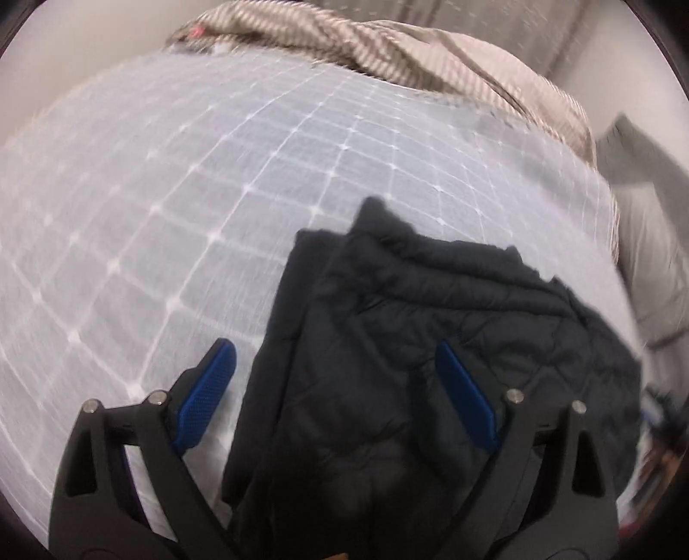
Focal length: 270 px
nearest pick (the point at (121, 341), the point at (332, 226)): point at (121, 341)
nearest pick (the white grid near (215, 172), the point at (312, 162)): white grid near (215, 172)
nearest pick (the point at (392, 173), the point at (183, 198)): point at (183, 198)
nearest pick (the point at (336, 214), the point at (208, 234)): point at (208, 234)
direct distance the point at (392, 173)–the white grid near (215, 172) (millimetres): 203
